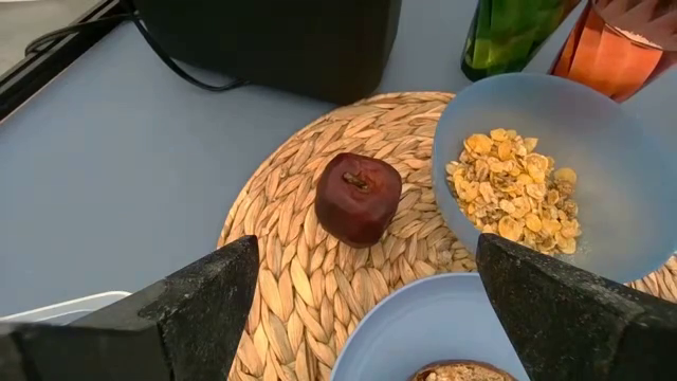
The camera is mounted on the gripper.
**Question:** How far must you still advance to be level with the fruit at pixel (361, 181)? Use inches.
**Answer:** 4.5

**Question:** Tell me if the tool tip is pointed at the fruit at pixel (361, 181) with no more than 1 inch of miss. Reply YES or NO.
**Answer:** YES

